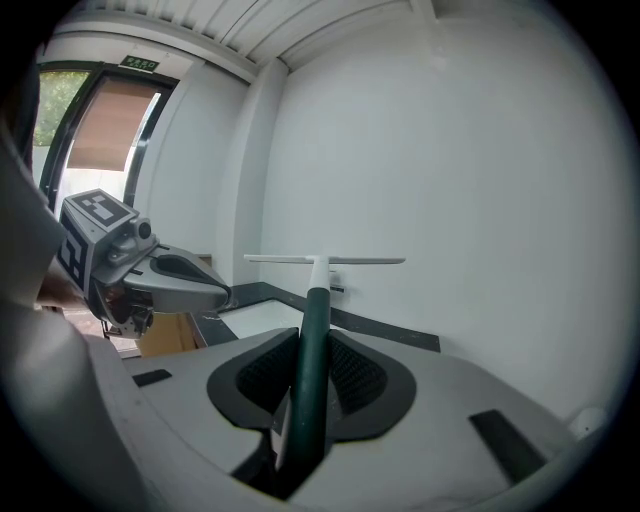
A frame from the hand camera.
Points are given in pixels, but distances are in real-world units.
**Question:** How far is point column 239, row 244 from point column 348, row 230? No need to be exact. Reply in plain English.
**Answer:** The straight-line distance between point column 239, row 244 and point column 348, row 230 is 64 centimeters.

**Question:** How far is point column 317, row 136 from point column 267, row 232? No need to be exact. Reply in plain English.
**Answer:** The straight-line distance between point column 317, row 136 and point column 267, row 232 is 63 centimeters.

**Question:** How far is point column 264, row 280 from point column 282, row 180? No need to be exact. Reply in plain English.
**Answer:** The straight-line distance between point column 264, row 280 and point column 282, row 180 is 64 centimeters.

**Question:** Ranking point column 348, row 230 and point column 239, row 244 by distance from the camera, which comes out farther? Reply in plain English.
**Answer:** Comparing point column 348, row 230 with point column 239, row 244, the object at greater depth is point column 239, row 244.

